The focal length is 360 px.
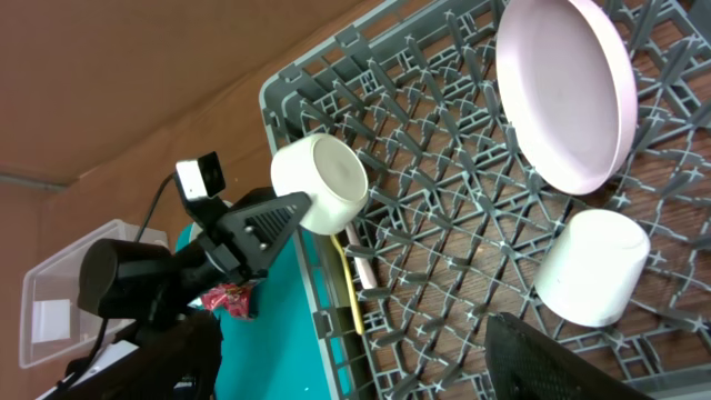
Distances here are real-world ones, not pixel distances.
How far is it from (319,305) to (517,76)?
1.058 ft

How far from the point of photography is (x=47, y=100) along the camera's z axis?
650 mm

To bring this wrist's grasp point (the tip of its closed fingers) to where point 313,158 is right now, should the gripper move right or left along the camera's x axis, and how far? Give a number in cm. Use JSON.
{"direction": "left", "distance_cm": 3.6}

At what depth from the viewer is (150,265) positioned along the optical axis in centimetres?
32.8

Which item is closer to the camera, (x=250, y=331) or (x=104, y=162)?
(x=250, y=331)

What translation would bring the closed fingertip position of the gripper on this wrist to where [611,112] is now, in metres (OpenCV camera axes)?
(0.194, -0.099, 0.172)

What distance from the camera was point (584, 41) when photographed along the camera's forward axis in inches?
10.86

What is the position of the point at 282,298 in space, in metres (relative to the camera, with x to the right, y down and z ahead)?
(-0.103, 0.149, 0.537)

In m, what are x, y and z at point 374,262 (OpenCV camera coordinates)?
(0.030, 0.084, 0.474)

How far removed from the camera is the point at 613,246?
27.4 cm

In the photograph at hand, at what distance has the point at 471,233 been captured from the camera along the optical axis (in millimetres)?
420

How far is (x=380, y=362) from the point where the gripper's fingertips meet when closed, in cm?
38.4

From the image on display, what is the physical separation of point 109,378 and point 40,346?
885 mm

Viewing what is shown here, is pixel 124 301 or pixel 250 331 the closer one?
pixel 124 301

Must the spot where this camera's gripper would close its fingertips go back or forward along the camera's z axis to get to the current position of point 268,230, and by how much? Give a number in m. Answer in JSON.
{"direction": "forward", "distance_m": 0.239}

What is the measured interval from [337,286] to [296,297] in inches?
4.32

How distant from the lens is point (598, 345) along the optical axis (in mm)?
345

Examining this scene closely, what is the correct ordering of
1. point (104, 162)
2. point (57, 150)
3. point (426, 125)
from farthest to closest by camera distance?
point (104, 162) → point (57, 150) → point (426, 125)

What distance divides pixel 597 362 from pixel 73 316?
3.026ft

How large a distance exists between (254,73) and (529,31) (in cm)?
49.5

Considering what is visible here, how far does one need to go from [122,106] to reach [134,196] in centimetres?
19.0

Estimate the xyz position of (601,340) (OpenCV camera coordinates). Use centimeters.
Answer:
(24.0, 13.7, 34.4)

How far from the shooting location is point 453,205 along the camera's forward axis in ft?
1.415

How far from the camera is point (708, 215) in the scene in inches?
13.10

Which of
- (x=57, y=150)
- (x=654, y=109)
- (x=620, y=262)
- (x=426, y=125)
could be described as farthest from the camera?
(x=57, y=150)

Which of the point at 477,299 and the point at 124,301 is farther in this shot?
the point at 477,299

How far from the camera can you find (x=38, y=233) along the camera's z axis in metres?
0.929
